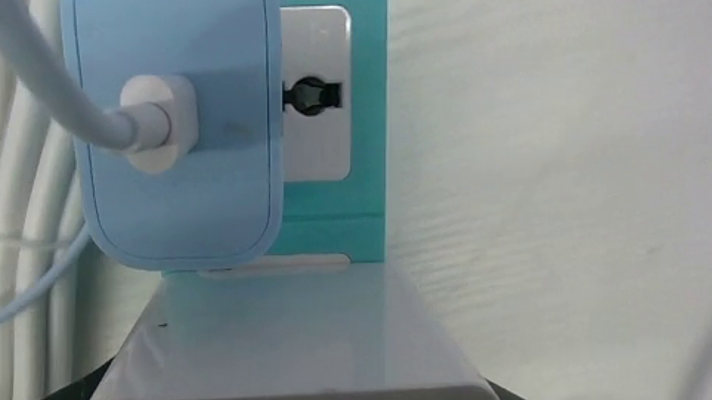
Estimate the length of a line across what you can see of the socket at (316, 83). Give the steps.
Real span ~ 3.2 cm
Opposite edges: (316, 6), (316, 180)
Span in the image = 180 - 6 = 174 px
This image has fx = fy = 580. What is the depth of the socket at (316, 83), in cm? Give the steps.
Distance from the camera = focal length * real span / span in the image = 580 * 3.2 / 174 = 10.7 cm
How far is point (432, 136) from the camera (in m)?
0.148
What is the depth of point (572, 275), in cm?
15.9
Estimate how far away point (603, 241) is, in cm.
15.7
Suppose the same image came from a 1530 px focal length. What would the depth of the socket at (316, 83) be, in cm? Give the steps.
Distance from the camera = focal length * real span / span in the image = 1530 * 3.2 / 174 = 28.1 cm
